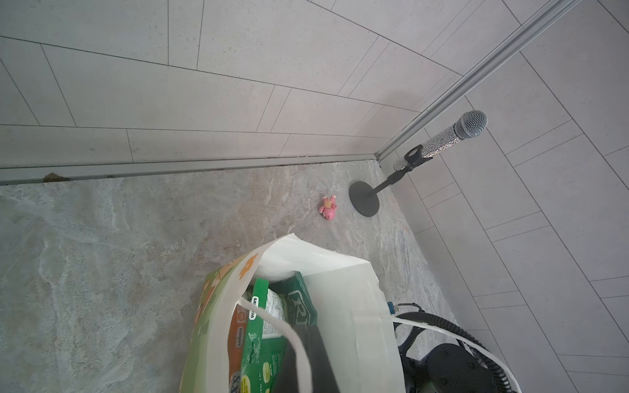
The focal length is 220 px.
A string stretched from the spot at pixel column 194, row 17 to the spot at pixel column 165, row 33 would measure 42 millimeters.
A string stretched from the spot at pixel column 493, row 157 to the spot at pixel column 154, row 102 would measure 831 millimeters.
A string stretched from the spot at pixel column 118, row 140 to the spot at pixel column 140, row 343 would measure 316 millimeters.
From where the picture was taken, the spot at pixel column 154, row 102 is about 351 millimeters away.
Measured from the camera, the spot at pixel column 165, row 33 is 279 millimeters away.
Of the spot at pixel column 140, row 343 and the spot at pixel column 118, row 140, the one nearer the lens is the spot at pixel column 140, row 343.
The spot at pixel column 493, row 157 lies at roughly 626 millimeters from the camera.
